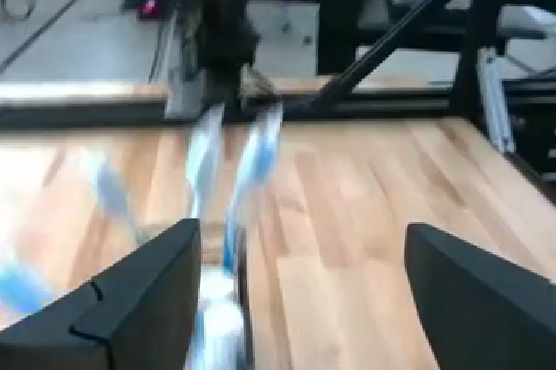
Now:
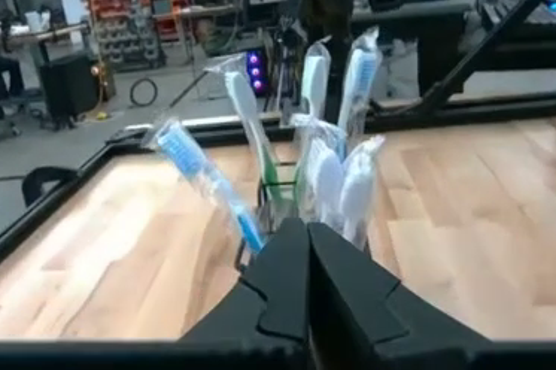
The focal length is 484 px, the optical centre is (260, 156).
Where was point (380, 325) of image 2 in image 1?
on the gripper
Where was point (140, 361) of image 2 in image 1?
on the gripper
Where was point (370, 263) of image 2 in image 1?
on the gripper
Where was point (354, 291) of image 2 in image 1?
on the gripper
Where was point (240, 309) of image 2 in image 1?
on the gripper
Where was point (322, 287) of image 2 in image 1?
on the gripper
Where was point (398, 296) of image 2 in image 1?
on the gripper
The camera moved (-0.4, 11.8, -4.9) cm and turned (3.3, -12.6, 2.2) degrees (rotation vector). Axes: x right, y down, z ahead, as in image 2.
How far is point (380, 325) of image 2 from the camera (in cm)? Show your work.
Same point in image 1: it moves with the camera, so can't triangulate
Depth: about 6.3 cm
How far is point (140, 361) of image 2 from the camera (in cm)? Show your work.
Same point in image 1: it moves with the camera, so can't triangulate
Depth: about 3.5 cm
